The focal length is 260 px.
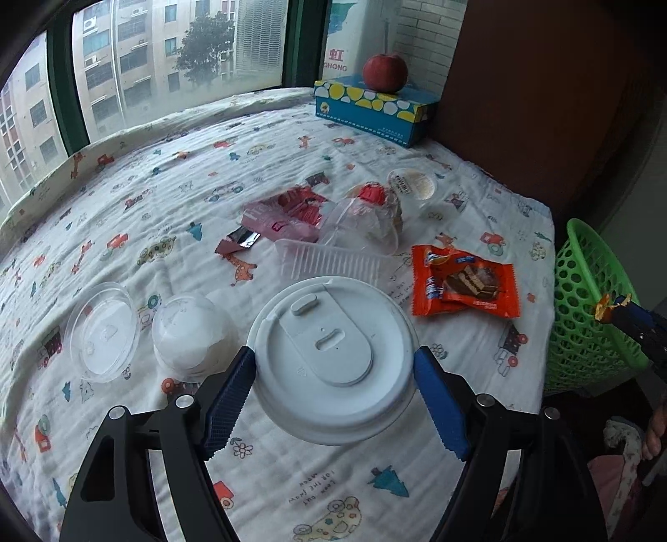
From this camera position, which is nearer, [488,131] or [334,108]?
[488,131]

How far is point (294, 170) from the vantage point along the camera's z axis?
0.319 meters

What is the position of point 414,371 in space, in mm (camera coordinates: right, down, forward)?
(38, 41, 112)

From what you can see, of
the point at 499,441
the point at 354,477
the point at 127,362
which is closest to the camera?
the point at 499,441

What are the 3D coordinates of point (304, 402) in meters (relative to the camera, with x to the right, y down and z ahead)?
(-0.012, 0.052, 0.104)

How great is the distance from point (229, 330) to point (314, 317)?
3.43 inches

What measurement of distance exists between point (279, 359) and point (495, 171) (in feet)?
1.597

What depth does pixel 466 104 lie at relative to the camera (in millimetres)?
327

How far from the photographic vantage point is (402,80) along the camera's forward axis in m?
0.346

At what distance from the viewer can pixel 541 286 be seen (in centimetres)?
23.1

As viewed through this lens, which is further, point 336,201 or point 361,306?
point 336,201

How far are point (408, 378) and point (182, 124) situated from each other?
0.585 metres

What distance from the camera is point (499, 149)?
344mm

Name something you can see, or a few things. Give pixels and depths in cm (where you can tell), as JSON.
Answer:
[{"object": "orange wafer packet", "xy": [465, 282], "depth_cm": 20.5}, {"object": "ribbed clear tray", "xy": [334, 261]}, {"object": "white cup lid", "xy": [334, 363], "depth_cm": 11.2}, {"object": "flat clear lid", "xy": [102, 332]}, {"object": "green basket", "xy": [584, 317]}, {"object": "patterned bench cloth", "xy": [167, 175], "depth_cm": 30.2}]

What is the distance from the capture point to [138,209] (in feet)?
0.838

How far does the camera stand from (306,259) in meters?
0.172

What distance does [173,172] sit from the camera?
0.307 m

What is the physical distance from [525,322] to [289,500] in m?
0.255
